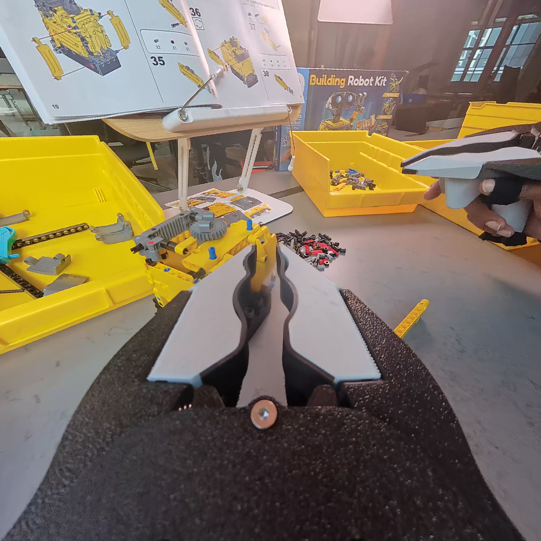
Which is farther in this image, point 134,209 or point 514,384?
point 134,209

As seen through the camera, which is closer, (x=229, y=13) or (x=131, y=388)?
(x=131, y=388)

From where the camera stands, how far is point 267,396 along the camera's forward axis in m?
0.18

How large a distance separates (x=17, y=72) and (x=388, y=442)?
1.070ft

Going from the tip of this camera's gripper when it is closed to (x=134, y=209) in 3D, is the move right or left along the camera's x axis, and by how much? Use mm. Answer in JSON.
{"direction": "left", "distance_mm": 172}

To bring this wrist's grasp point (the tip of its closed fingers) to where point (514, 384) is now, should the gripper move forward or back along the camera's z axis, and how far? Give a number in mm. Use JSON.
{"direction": "forward", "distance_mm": 40}

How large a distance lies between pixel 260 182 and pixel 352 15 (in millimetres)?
428

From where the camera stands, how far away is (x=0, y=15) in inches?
6.61

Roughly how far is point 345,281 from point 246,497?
0.27m

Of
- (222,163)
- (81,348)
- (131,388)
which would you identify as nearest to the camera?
(131,388)

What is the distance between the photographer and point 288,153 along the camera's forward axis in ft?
2.03

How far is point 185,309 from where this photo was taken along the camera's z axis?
86 mm

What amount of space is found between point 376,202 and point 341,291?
0.37 m

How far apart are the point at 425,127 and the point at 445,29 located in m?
3.40

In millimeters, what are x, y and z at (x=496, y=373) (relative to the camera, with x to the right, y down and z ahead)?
(200, 91, 201)

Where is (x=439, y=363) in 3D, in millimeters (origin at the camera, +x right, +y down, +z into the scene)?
(154, 85, 207)

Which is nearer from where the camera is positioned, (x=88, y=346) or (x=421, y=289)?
(x=88, y=346)

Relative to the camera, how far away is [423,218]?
0.44 m

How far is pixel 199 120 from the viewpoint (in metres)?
0.26

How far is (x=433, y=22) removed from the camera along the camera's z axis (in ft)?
8.65

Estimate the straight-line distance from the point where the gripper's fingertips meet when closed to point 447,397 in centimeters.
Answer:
18.8

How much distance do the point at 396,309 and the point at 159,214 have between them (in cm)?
26.7

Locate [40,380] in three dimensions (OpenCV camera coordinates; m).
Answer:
(-0.191, 0.091, 0.188)

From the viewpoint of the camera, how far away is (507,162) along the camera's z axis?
20.0 cm

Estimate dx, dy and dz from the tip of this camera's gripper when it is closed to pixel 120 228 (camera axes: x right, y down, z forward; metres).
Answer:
(-0.228, -0.050, 0.192)

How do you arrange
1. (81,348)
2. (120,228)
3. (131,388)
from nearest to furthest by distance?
(131,388) → (81,348) → (120,228)

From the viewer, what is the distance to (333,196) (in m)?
0.39
